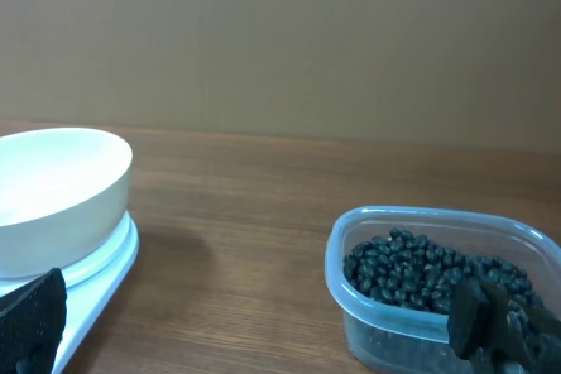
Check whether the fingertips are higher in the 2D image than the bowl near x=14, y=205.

No.

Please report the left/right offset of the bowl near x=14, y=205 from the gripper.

My estimate is 0.240 meters left.

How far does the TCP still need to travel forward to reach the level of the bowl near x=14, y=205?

0.255 meters or so.

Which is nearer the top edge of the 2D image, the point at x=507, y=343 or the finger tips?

The finger tips are nearer the top of the 2D image than the point at x=507, y=343.

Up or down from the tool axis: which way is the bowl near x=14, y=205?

Go down.

